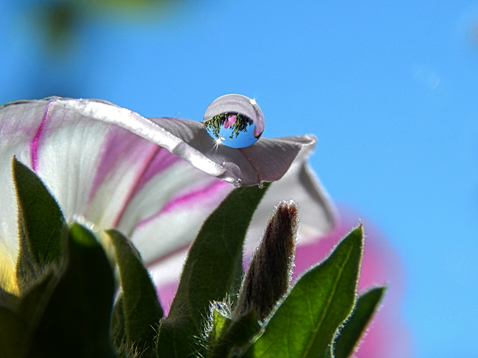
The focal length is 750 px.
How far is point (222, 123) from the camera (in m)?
0.073
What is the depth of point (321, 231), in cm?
9.9
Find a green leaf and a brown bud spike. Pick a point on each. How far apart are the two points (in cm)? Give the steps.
Green leaf: pixel (209, 271), depth ≈ 7.5 cm
Brown bud spike: pixel (270, 264), depth ≈ 6.9 cm
Offset in the image plane ≈ 0.6 cm
Depth offset = 7.5 - 6.9 = 0.6 cm
Distance = √(offset in the image plane² + depth offset²) = √(0.6² + 0.6²) = 0.8 cm
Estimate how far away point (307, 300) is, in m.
0.066
